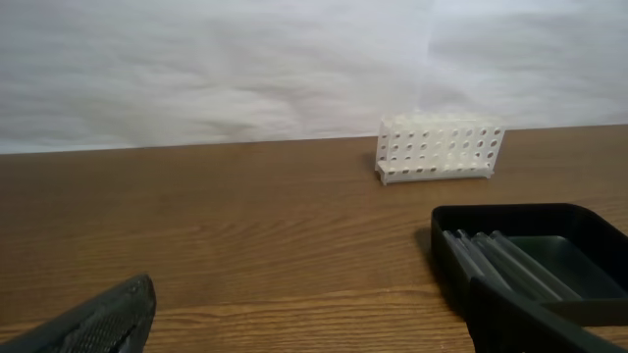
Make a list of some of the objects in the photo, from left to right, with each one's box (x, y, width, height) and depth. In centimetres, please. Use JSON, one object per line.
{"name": "black plastic tray", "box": [432, 204, 196, 123], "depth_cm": 33.7}
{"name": "clear test tube", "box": [443, 230, 41, 47], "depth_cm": 34.0}
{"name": "clear test tube", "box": [457, 229, 54, 60], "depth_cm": 35.0}
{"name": "clear test tube", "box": [473, 232, 87, 69], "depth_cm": 32.7}
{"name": "clear test tube", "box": [491, 230, 91, 70], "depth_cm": 30.5}

